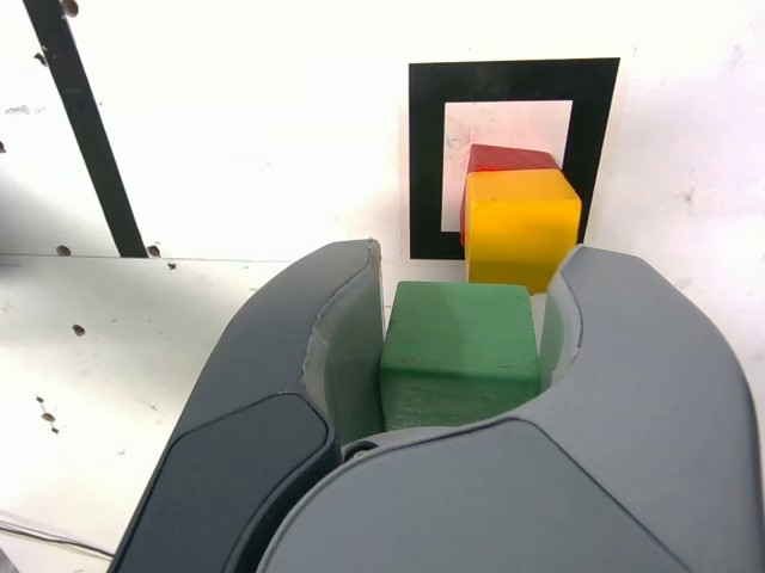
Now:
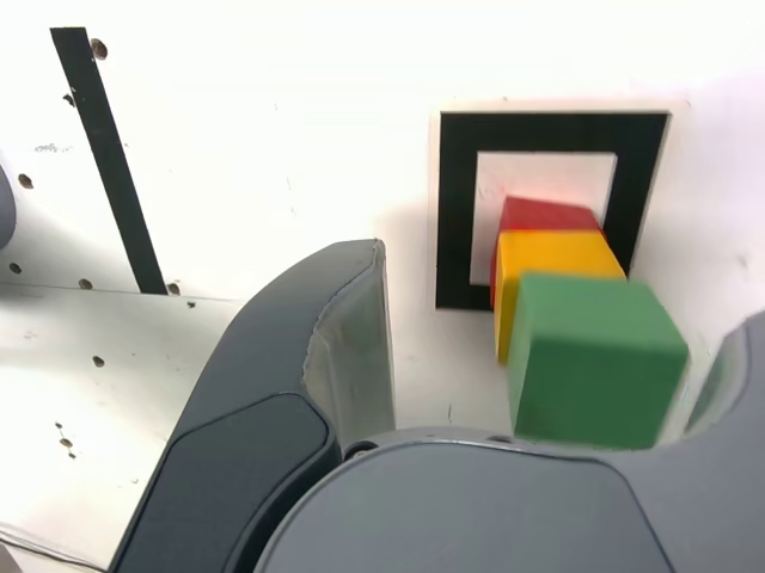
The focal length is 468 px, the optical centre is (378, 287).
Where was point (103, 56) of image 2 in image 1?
[74, 13]
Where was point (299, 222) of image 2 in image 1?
[276, 178]
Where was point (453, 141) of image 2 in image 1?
[421, 93]
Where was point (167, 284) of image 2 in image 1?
[147, 247]
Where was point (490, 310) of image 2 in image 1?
[462, 257]
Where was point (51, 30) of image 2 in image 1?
out of view
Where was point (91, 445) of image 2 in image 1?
[76, 420]
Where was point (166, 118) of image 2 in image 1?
[141, 76]
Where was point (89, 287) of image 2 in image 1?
[67, 253]
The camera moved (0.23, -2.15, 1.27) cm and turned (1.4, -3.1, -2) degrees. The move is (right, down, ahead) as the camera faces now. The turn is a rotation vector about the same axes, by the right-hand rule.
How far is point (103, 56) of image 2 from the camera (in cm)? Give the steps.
In image 1: (74, 13)
Lens distortion: small
Without the rotation = (74, 13) rotated by (-1.4, 3.1, 2) degrees = (122, 27)
Shift in y = 27 - 56 = -29 px
Pixels from centre = 27 - 287 = -260 px
Depth = (focal length * move down - pixels from centre * move ahead) / shift = (468 * (-2.15) - (-260) * 1.27) / (-29) = (-1006.2 - (-330.2)) / (-29) = -676 / (-29) = 23.3 cm
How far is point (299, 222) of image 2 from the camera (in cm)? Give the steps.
In image 1: (276, 178)
Lens distortion: small
Without the rotation = (276, 178) rotated by (-1.4, 3.1, 2) degrees = (306, 188)
Shift in y = 188 - 222 = -34 px
Pixels from centre = 188 - 287 = -99 px
Depth = (focal length * move down - pixels from centre * move ahead) / shift = (468 * (-2.15) - (-99) * 1.27) / (-34) = (-1006.2 - (-125.73)) / (-34) = -880.47 / (-34) = 25.9 cm
